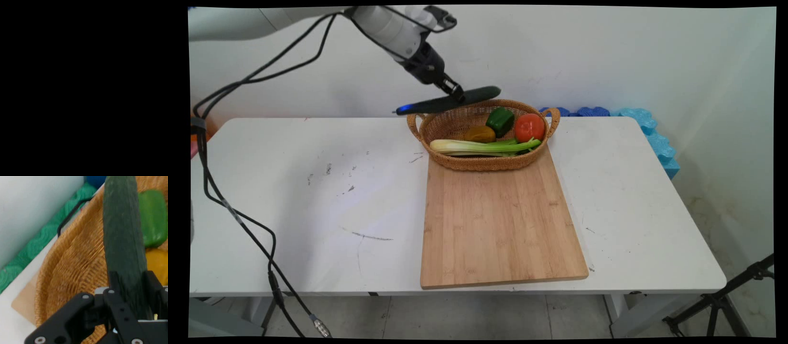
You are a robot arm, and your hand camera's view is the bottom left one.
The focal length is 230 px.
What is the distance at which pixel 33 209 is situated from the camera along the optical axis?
0.58m

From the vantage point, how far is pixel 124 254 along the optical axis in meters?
0.19

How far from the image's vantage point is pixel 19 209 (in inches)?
21.03

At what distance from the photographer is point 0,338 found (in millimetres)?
364

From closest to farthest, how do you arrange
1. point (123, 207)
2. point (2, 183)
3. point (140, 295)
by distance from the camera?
point (140, 295) < point (123, 207) < point (2, 183)

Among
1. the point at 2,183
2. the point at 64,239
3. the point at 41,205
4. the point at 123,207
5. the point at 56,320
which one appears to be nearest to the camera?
the point at 56,320

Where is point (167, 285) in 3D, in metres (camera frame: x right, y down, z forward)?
(0.115, 0.035, 0.318)

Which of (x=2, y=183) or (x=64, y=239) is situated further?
(x=2, y=183)

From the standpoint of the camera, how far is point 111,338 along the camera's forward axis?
106 millimetres

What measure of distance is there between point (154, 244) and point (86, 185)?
44.2 cm

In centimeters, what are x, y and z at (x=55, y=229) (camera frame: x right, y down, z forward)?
(-7.8, -8.3, 63.3)

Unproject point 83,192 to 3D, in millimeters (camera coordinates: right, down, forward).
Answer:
(-1, -199, 689)

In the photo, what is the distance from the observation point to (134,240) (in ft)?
0.63

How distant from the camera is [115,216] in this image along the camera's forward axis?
0.20m

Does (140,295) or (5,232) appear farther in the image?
(5,232)

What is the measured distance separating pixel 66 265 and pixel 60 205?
365 millimetres

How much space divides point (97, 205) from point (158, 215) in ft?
0.28

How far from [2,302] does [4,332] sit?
0.150ft

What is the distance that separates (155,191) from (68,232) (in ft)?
0.45

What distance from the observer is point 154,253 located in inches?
12.50

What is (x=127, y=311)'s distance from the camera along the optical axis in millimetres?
117

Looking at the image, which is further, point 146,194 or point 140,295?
point 146,194

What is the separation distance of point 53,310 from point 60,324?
214 millimetres
